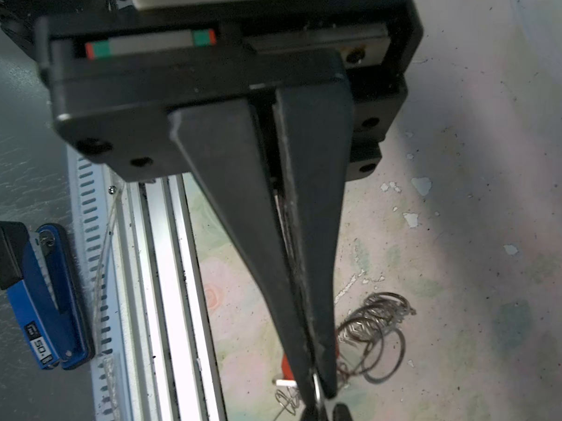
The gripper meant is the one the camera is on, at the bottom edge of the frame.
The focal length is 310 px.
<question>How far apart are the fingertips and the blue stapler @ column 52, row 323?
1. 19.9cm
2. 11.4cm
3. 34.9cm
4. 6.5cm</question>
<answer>3. 34.9cm</answer>
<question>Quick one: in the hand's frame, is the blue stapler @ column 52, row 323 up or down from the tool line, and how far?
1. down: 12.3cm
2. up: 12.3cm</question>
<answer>1. down: 12.3cm</answer>
